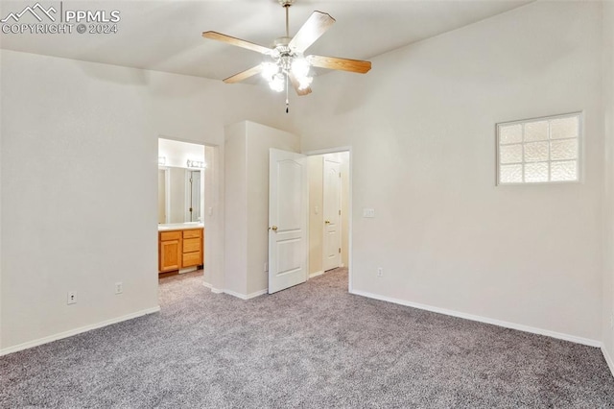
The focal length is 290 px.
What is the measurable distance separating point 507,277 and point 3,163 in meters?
4.85

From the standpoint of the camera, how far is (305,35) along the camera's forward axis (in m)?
2.07

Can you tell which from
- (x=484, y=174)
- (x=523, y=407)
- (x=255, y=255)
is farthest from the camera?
(x=255, y=255)

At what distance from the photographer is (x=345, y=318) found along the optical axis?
329 centimetres

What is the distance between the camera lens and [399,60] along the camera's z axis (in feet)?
12.2

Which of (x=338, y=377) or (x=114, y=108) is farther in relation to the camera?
(x=114, y=108)

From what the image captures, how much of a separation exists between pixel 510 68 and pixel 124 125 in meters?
4.14

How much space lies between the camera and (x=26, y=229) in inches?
105

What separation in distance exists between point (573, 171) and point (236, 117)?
4.02m

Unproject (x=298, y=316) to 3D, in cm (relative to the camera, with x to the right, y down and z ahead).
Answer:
(-9, 127, 334)

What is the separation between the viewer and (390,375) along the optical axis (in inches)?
86.0

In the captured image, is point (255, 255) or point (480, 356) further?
point (255, 255)

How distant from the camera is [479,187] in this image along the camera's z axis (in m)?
3.18

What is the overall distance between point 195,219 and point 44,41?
3.94 m

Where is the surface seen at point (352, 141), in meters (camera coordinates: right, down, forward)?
(0.65, -0.89, 4.18)

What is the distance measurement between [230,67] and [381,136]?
2.13m

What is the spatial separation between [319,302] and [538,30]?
3717 mm

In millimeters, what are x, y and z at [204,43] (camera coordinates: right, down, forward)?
(-1063, -1672, 3059)

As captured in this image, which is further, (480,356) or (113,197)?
(113,197)

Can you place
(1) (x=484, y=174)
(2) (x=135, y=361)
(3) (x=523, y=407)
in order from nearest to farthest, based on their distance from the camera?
(3) (x=523, y=407) → (2) (x=135, y=361) → (1) (x=484, y=174)

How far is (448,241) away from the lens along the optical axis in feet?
11.1

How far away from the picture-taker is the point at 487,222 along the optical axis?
3.13m

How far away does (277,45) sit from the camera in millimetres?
2279
